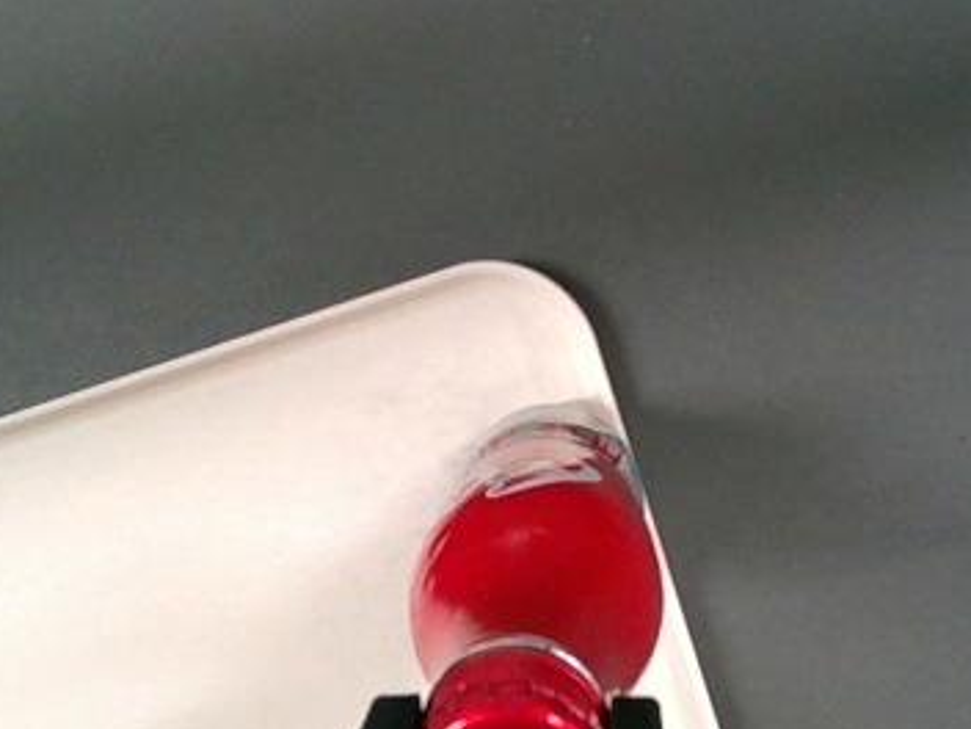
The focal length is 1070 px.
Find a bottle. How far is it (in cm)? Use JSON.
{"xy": [539, 592], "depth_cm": 18.2}
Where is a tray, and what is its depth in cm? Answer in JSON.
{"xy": [108, 611], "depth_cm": 33.3}
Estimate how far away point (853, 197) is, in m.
0.315
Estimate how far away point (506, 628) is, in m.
0.175
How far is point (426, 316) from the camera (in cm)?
32.2
